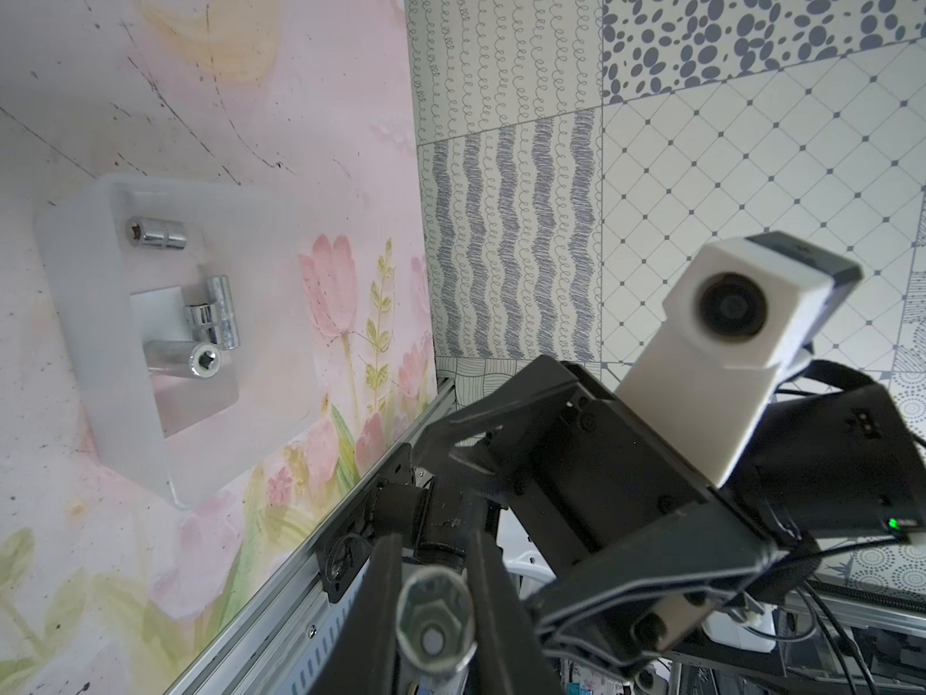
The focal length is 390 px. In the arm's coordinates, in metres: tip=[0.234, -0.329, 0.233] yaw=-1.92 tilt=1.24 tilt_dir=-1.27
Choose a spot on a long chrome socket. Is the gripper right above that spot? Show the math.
Long chrome socket: at (434, 625)
Spot straight below the gripper: (2, 484)
Error right in the picture ≈ -0.025 m (as if seen from straight overhead; perspective puts the point's pixel right of the landing spot)
Error up in the picture ≈ 0.001 m
Picture right, in the arm's axes = (cos(yaw), sin(yaw)) = (cos(-1.92), sin(-1.92)) = (-0.342, -0.940)
Picture up, in the arm's axes = (-sin(yaw), cos(yaw)) = (0.940, -0.342)
Move = error right × picture right + error up × picture up = -0.025 × (-0.342, -0.940) + 0.001 × (0.940, -0.342) = (0.009, 0.023) m
Target = tip + move = (0.234, -0.329) + (0.009, 0.023) = (0.243, -0.306) m
Distance to move = √(0.009² + 0.023²) = 0.025 m
Lined up (within 0.02 m)? 0.025 ≥ 0.02, so no
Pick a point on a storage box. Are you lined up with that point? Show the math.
Storage box: at (89, 337)
Spot straight below the gripper: (2, 484)
Error right in the picture ≈ 0.012 m
Error up in the picture ≈ 0.064 m
Picture right, in the arm's axes = (cos(yaw), sin(yaw)) = (cos(-1.92), sin(-1.92)) = (-0.342, -0.940)
Picture up, in the arm's axes = (-sin(yaw), cos(yaw)) = (0.940, -0.342)
Move = error right × picture right + error up × picture up = 0.012 × (-0.342, -0.940) + 0.064 × (0.940, -0.342) = (0.056, -0.033) m
Target = tip + move = (0.234, -0.329) + (0.056, -0.033) = (0.290, -0.362) m
Distance to move = √(0.056² + (-0.033)²) = 0.065 m
Lined up (within 0.02 m)? 0.065 ≥ 0.02, so no
